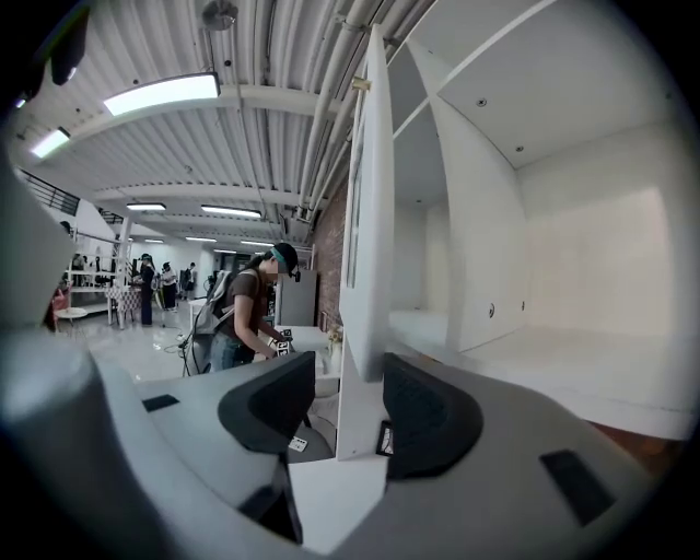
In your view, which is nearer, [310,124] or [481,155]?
[481,155]

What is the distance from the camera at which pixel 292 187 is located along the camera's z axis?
8.486ft

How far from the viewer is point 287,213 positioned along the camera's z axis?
3.339m

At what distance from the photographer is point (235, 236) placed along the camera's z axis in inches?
155.63

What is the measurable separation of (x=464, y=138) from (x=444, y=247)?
302 mm

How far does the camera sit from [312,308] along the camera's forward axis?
7.906 feet

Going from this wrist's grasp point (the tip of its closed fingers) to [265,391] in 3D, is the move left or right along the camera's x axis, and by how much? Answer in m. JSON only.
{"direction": "left", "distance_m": 0.025}

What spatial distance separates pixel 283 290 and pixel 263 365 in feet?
7.884

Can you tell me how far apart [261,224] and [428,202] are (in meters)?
4.244

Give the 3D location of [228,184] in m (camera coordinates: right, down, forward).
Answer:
(-2.186, -1.637, 2.348)

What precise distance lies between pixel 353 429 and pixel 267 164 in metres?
2.815

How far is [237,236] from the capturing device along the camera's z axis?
3970 mm

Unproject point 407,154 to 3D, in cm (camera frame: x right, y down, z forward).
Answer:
(10.8, -22.9, 26.4)

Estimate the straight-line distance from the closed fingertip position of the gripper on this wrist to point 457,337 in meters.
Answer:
0.092

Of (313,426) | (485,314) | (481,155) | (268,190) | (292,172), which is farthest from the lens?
(268,190)

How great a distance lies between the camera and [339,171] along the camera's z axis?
1.657m

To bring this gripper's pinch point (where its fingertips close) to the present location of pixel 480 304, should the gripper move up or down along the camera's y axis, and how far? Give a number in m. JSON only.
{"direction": "up", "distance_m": 0.027}

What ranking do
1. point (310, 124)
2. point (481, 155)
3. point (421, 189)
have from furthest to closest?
point (310, 124) > point (421, 189) > point (481, 155)

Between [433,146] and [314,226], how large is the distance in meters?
3.537

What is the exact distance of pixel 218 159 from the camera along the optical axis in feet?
5.487

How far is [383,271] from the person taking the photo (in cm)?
9.9

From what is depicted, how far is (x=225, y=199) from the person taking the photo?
2672mm

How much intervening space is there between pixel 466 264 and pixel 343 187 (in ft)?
6.170

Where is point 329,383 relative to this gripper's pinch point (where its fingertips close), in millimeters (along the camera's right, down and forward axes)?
(-122, 623, 824)

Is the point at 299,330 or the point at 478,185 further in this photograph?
the point at 299,330

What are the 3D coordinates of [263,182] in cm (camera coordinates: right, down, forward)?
(-144.7, -155.5, 235.4)

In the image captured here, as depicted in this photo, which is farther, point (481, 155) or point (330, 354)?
point (330, 354)
